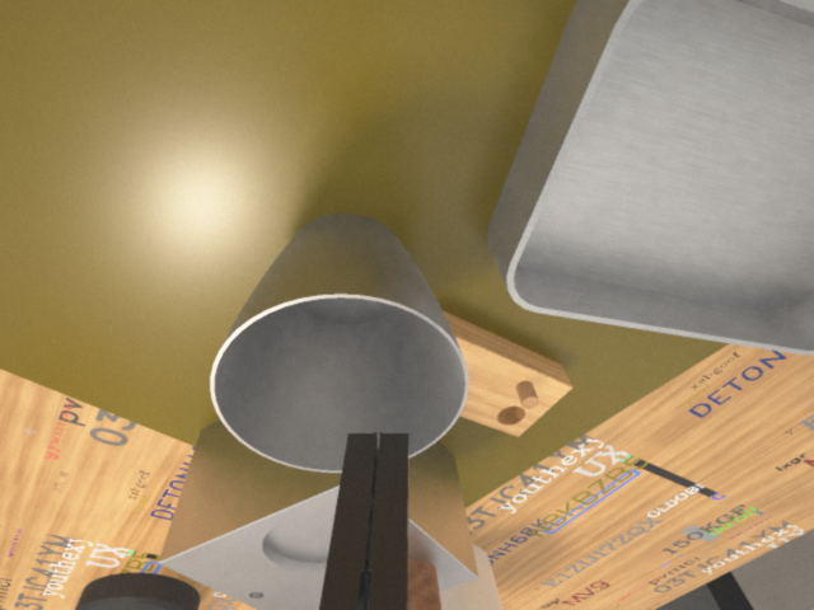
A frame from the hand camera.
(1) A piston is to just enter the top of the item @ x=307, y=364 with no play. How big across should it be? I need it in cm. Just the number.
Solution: 8.1
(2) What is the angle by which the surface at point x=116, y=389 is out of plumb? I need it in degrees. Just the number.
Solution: 90
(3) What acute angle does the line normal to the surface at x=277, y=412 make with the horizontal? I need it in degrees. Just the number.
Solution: 8
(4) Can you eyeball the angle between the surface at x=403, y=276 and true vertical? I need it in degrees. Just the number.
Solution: 8
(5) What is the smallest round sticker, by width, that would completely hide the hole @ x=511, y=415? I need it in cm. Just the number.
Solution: 1.6
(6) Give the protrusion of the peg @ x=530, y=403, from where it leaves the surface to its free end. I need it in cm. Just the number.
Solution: 1.1
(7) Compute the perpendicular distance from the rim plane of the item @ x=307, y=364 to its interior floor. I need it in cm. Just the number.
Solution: 7.3
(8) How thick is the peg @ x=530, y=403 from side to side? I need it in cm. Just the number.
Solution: 0.9
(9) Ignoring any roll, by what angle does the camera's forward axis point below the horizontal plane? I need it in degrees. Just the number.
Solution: 53
